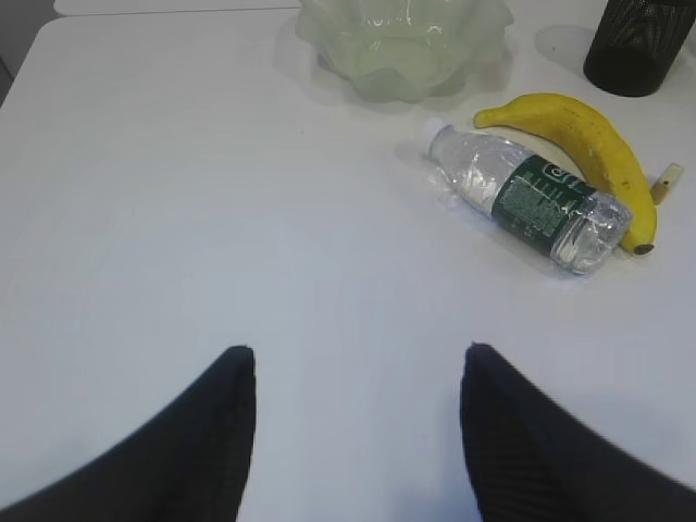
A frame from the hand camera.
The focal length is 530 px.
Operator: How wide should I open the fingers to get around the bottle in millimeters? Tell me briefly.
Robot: The bottle: about 58 millimeters.
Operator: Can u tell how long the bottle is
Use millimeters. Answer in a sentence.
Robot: I'd put the bottle at 176 millimeters.
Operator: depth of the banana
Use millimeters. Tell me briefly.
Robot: Depth: 477 millimeters.
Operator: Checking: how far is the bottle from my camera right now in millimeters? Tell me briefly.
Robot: Roughly 377 millimeters.
